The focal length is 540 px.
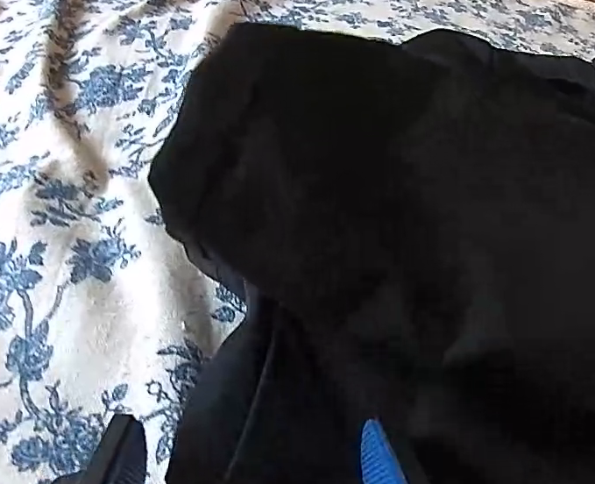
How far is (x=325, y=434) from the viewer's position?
0.125 m

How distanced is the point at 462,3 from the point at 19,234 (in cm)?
59.0

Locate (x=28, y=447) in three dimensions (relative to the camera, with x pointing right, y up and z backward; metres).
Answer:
(-0.071, -0.054, -0.123)

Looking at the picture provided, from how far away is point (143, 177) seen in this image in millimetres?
257

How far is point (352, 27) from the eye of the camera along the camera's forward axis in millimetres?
472

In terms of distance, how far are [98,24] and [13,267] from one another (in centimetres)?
30.8

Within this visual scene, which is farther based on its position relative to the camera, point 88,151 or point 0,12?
point 0,12

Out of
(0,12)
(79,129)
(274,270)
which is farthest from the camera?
(0,12)

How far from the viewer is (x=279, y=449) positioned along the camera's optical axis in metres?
0.120

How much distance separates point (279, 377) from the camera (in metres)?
0.131

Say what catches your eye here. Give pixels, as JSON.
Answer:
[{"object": "black garment", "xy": [508, 285]}]

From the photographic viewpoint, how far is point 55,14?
0.403 metres

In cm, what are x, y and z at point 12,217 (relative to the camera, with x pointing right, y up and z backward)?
(-12.2, 1.3, -21.0)

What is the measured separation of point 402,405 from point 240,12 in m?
0.419

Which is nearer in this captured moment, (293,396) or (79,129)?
(293,396)

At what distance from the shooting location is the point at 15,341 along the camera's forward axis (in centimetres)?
15.9

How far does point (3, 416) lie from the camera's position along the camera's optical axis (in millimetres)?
131

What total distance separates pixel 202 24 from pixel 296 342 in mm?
350
